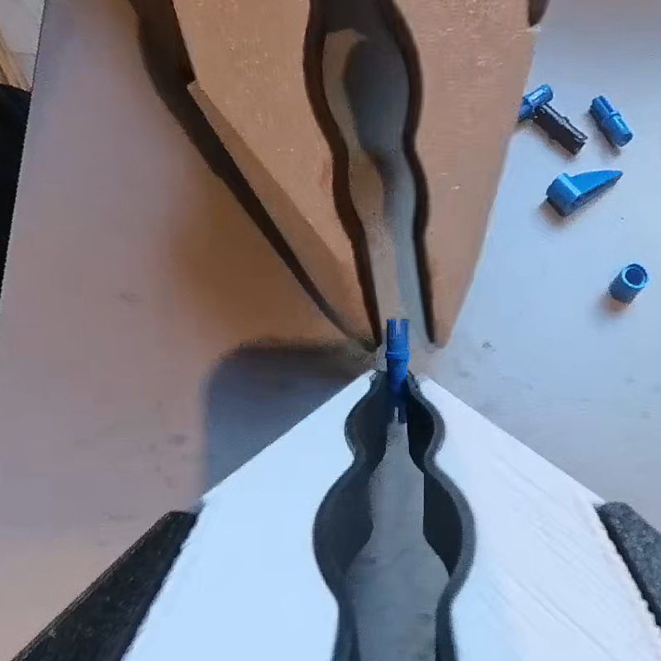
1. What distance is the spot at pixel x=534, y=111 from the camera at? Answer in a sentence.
Looking through the camera, the spot at pixel x=534, y=111 is about 0.192 m away.
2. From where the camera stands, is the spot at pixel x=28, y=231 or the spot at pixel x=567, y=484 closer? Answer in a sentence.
Of the spot at pixel x=28, y=231 and the spot at pixel x=567, y=484, nearest the camera position is the spot at pixel x=567, y=484.
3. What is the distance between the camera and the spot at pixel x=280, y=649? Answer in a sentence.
The spot at pixel x=280, y=649 is at a depth of 0.070 m.
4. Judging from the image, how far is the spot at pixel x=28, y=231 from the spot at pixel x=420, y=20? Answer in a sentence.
Going straight from the spot at pixel x=28, y=231 to the spot at pixel x=420, y=20 covers 0.109 m.
